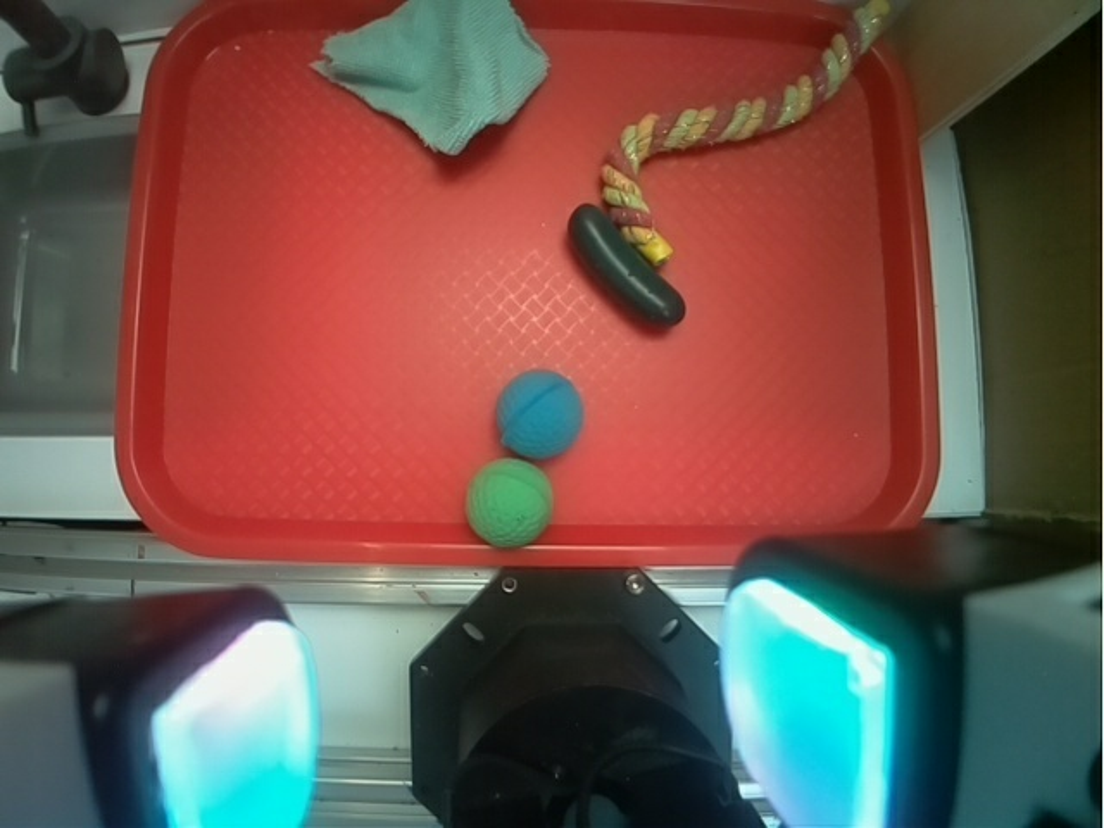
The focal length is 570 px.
Operator: How far from the camera would you say the crumpled pale-green cloth at pixel (440, 68) is?
Robot: Depth: 10.8 inches.
Operator: the green knitted ball at pixel (511, 501) broader than 0.7 inches
(Y/N)
Robot: Y
Operator: Let's figure out how wide the small bright-blue knitted ball at pixel (540, 416) is.
Robot: Somewhere near 1.5 inches.
